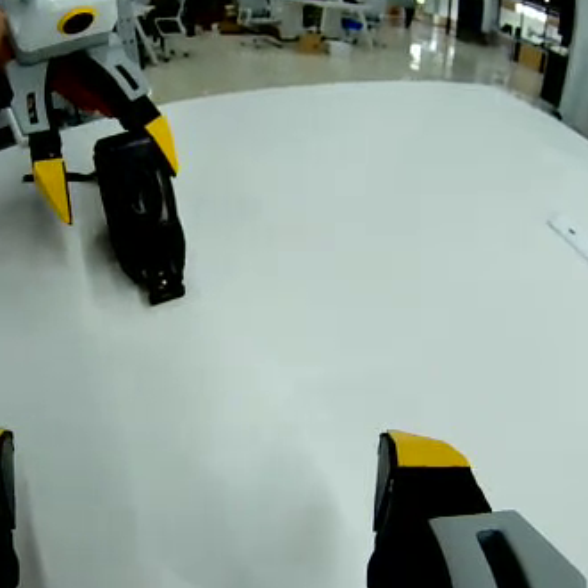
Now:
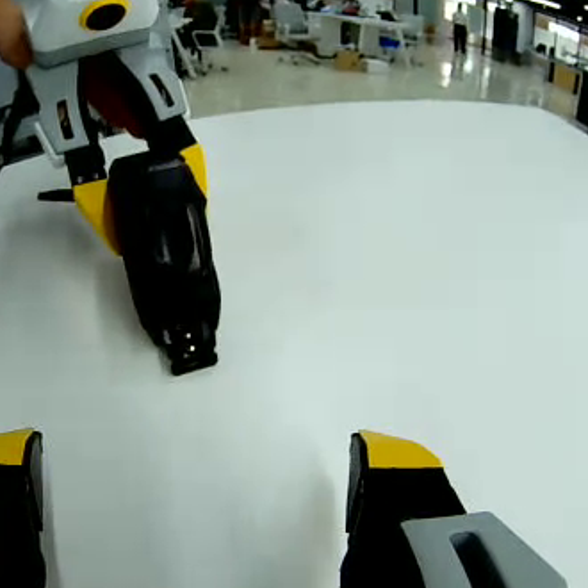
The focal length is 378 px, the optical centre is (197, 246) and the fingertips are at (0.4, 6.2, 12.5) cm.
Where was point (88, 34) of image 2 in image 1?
[64, 37]
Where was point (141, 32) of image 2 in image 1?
[105, 35]
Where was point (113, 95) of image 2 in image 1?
[81, 84]
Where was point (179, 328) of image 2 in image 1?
[153, 269]
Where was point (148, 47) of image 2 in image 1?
[110, 44]
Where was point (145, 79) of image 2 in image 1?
[112, 69]
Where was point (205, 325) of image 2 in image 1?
[173, 263]
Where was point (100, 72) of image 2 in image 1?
[69, 67]
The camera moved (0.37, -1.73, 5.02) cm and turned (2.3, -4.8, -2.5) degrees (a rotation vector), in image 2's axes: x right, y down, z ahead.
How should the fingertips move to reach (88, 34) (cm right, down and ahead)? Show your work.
In image 1: (64, 37)
Lens distortion: too large to triangulate
Estimated depth ≈ 18.2 cm
Right of the camera ≈ -6.2 cm
Down from the camera ≈ -11.9 cm
Offset = (right, down, depth) − fingertips = (-6.2, -11.9, 18.2) − (0.4, 6.2, 12.5) = (-6.6, -18.1, 5.7) cm
Between the fingers? no
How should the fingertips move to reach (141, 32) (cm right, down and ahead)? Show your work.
In image 1: (105, 35)
Lens distortion: too large to triangulate
Estimated depth ≈ 20.3 cm
Right of the camera ≈ -3.4 cm
Down from the camera ≈ -13.1 cm
Offset = (right, down, depth) − fingertips = (-3.4, -13.1, 20.3) − (0.4, 6.2, 12.5) = (-3.8, -19.3, 7.8) cm
Between the fingers? no
